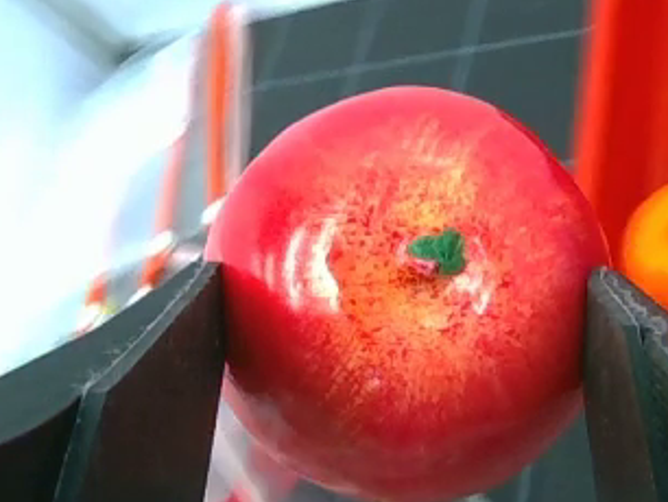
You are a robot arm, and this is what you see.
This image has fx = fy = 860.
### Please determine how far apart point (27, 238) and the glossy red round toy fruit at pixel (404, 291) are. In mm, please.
About 759mm apart.

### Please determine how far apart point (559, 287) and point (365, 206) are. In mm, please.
About 34mm apart.

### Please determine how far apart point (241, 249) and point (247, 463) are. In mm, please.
About 134mm apart.

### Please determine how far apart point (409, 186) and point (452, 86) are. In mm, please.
About 501mm apart.

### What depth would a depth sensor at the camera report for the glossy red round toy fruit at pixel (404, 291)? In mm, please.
Roughly 131mm.

